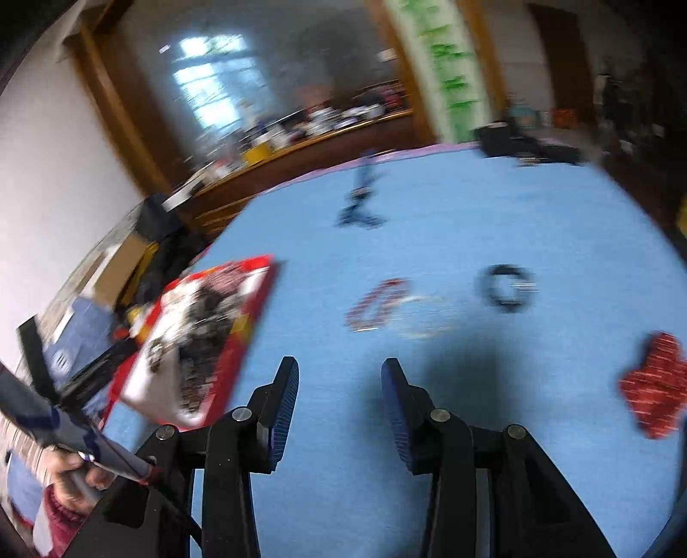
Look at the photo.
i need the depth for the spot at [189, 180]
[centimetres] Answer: 103.6 cm
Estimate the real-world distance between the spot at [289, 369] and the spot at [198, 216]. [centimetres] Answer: 132.2 cm
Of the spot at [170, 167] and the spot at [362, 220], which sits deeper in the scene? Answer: the spot at [170, 167]
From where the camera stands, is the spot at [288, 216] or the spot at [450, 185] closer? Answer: the spot at [450, 185]
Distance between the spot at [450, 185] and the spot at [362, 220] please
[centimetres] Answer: 17.0 cm
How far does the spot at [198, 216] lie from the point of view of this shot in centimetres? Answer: 114.6 cm
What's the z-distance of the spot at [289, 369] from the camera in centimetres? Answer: 10.4 cm
